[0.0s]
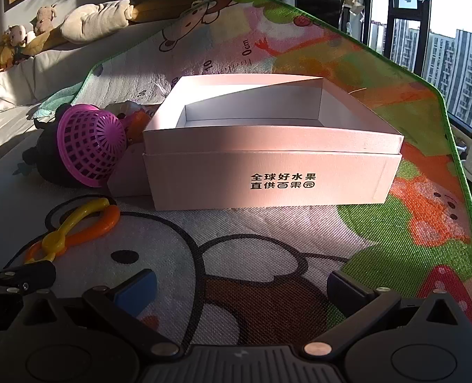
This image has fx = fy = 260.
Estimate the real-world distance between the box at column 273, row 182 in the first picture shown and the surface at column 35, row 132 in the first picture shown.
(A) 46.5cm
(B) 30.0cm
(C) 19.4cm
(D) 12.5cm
(A)
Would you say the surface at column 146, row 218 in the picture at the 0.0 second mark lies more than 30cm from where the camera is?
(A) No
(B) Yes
(A)
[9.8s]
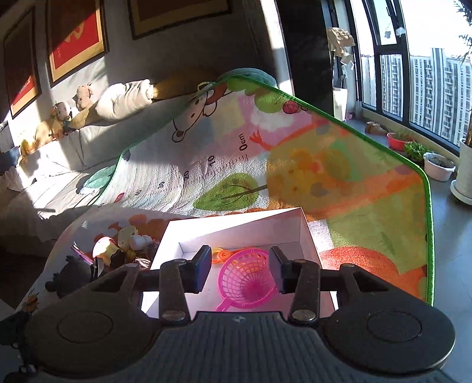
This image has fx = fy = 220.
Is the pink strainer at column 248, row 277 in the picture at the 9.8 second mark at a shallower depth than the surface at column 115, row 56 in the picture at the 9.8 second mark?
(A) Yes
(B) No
(A)
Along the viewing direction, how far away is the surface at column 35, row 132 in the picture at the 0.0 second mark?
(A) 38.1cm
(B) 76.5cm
(A)
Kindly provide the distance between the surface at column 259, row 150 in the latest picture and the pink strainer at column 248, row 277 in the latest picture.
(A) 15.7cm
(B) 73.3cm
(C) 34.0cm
(C)
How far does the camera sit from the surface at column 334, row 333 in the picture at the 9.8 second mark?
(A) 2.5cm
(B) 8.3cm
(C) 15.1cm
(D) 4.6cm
(D)
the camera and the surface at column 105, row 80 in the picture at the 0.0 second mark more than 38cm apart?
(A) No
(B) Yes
(B)
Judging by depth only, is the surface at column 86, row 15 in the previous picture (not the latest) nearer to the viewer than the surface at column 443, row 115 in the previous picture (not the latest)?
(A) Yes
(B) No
(B)
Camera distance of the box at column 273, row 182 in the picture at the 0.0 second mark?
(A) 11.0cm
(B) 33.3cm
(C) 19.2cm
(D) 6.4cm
(C)
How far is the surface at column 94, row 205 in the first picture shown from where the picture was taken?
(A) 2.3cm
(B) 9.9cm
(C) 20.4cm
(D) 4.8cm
(C)
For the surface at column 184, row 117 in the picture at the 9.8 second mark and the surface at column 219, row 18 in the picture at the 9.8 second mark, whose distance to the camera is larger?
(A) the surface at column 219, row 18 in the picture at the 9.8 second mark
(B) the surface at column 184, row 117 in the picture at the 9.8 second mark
(A)
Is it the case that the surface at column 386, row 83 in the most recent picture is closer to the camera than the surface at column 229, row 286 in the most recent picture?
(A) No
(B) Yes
(A)
